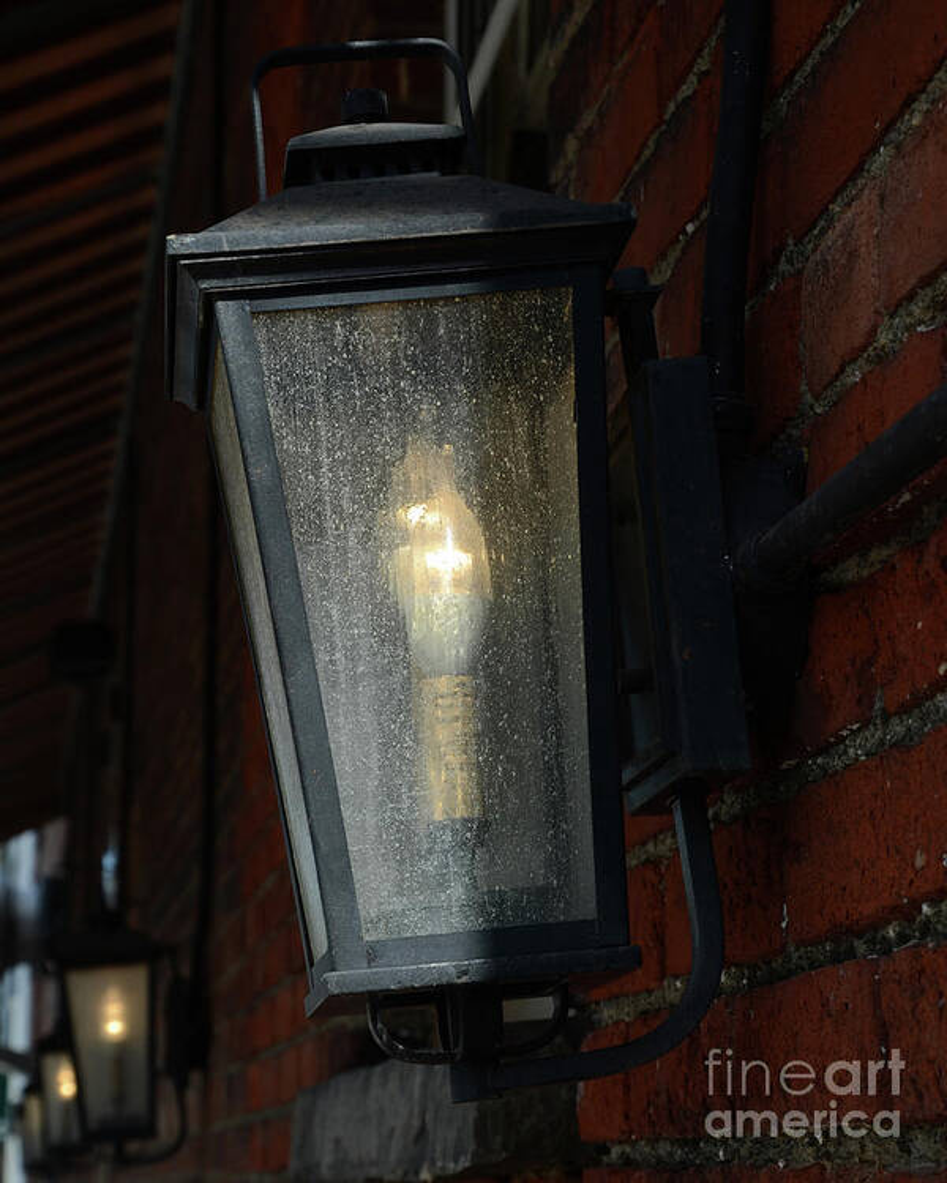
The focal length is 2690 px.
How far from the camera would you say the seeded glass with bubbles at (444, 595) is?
I'd say 41.8 inches.
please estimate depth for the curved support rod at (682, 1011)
Around 42.9 inches.
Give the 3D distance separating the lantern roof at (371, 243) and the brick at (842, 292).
Around 7.6 inches.
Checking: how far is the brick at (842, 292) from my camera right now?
Close to 43.2 inches.
